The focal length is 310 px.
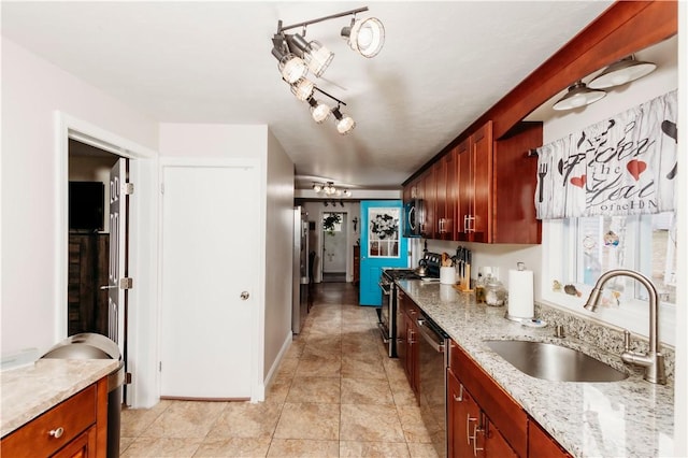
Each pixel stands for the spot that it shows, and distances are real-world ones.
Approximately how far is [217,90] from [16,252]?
136cm

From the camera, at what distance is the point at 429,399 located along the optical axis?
2.13 meters

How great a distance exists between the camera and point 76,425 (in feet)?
3.81

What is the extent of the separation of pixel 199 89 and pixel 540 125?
2.27m

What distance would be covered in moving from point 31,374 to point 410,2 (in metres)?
2.07

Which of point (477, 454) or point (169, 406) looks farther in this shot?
point (169, 406)

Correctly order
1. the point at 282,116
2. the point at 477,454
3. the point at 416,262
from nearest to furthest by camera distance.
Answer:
the point at 477,454, the point at 282,116, the point at 416,262

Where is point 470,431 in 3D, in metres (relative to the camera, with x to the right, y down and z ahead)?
(0.60, 0.96, 1.45)

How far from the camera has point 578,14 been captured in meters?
1.25

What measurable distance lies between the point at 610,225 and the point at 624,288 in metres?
0.34

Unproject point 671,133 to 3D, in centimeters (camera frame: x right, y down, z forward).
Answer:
(124, -36, 117)

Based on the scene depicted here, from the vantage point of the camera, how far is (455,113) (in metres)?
2.33

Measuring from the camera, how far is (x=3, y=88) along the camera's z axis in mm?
1433

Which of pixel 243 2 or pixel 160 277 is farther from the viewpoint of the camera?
pixel 160 277

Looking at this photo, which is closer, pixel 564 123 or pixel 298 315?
pixel 564 123

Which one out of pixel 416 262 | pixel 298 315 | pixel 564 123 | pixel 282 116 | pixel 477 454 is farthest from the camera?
pixel 416 262

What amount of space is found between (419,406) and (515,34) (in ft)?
8.61

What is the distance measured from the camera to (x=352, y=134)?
2871mm

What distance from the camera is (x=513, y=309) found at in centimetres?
204

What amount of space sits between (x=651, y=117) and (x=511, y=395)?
1.24 meters

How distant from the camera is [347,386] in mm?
2975

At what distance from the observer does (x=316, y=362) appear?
3508 millimetres

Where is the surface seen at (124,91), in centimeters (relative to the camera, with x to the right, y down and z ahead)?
(-146, -91, 204)
